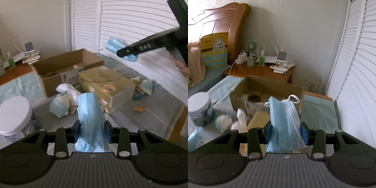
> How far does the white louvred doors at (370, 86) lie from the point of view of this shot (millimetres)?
222
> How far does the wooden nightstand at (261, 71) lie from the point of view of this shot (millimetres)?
773
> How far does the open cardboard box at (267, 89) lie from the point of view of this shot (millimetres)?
421
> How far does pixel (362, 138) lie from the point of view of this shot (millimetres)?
195
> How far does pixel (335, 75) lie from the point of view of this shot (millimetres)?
744
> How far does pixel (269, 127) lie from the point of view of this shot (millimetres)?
113
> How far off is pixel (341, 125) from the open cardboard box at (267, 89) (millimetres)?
317
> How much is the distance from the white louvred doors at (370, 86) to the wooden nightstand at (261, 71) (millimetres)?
690
